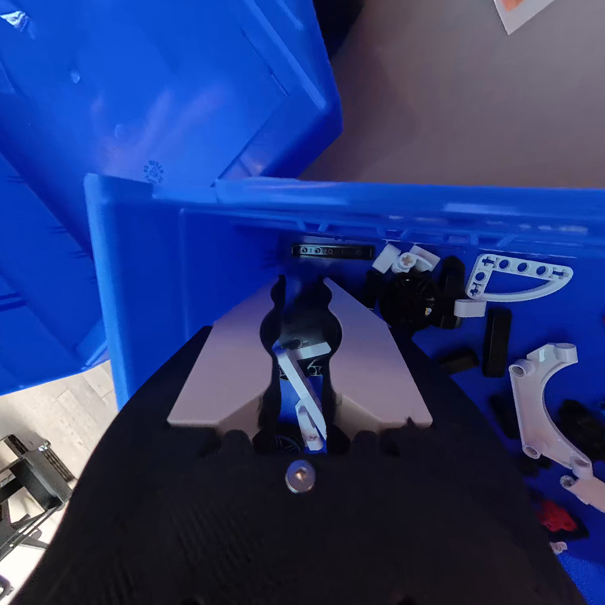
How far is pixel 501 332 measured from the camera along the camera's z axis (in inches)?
5.13

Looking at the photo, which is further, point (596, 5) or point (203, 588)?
point (596, 5)

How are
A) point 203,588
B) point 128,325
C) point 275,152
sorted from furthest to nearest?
point 275,152
point 128,325
point 203,588

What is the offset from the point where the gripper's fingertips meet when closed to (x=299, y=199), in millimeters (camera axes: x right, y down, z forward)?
(-1, -6, -101)

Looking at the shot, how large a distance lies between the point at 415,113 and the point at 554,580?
0.160 metres

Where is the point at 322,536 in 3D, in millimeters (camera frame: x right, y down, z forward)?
(3, 39, 43)

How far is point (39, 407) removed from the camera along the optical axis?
4.907ft

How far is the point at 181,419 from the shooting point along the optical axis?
6.4 cm

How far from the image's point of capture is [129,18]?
0.141 meters

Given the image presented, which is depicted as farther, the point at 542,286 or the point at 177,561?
the point at 542,286

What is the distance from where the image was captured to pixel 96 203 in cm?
6.1

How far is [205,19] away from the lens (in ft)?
0.429

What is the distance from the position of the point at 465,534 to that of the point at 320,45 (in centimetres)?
11.2

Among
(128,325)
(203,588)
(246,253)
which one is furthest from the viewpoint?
(246,253)

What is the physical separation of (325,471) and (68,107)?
255 mm

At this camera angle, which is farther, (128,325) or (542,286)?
(542,286)

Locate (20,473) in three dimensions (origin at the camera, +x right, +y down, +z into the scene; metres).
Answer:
(-1.704, 1.033, 1.531)

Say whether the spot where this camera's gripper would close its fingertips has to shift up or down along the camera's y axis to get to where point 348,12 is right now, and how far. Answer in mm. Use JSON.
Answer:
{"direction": "up", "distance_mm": 117}

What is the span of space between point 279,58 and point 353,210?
84 mm

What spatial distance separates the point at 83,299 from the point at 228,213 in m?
0.161

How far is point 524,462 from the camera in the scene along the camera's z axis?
0.149 meters

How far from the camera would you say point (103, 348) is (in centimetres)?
15.4

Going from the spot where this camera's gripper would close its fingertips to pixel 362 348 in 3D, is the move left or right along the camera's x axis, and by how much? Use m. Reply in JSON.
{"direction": "right", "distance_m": 0.020}

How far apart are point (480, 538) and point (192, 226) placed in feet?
0.343

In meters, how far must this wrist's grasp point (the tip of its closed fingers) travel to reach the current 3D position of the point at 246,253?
0.041

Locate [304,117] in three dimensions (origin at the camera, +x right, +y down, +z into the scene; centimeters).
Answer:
(0.1, -6.5, 8.9)

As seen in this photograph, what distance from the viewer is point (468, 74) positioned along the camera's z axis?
11.4cm
